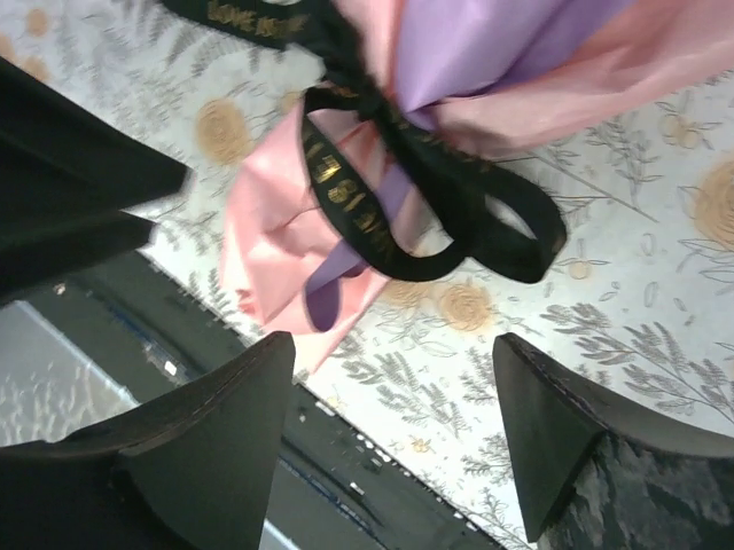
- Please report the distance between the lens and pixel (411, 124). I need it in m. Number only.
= 0.208
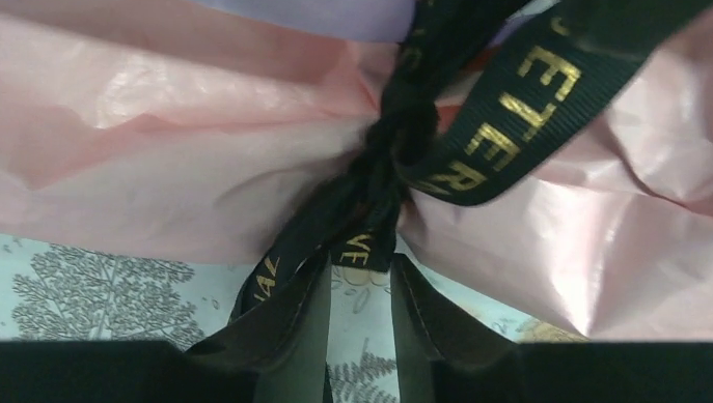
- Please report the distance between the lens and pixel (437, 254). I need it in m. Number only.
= 0.126
